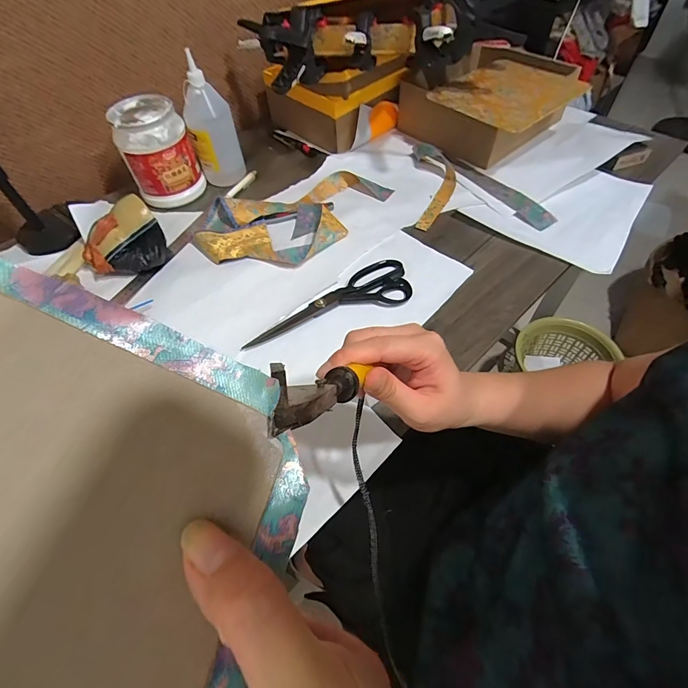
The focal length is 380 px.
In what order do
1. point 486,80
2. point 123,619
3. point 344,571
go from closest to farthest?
point 123,619
point 344,571
point 486,80

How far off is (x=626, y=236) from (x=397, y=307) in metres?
0.377

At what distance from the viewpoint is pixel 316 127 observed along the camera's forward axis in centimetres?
73.7

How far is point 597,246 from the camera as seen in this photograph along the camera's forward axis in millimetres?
558

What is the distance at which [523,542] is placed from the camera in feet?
0.878

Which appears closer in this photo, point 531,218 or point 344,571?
point 344,571

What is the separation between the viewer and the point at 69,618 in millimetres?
103

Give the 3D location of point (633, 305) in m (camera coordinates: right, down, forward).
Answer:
(0.938, -0.125, 1.222)

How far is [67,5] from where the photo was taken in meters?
0.559

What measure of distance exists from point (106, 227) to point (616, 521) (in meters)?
0.645

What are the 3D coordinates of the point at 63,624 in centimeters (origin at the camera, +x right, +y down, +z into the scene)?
(-7.6, 7.6, 10.2)

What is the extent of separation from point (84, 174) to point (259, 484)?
31.59 inches

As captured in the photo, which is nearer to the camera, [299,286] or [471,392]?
[471,392]

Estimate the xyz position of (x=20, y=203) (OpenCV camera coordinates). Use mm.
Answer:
(-495, -216, 578)

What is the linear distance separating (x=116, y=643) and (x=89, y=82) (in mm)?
811

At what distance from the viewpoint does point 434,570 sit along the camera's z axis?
388 mm

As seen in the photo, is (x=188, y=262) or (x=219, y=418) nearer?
(x=219, y=418)

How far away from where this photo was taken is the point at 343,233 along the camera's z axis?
0.581m

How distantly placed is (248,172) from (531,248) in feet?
1.652

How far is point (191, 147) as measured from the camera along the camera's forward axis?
2.053 feet

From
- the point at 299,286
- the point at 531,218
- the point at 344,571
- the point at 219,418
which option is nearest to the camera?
the point at 219,418

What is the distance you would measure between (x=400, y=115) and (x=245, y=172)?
31.2 cm

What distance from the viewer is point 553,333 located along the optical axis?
1.044 meters
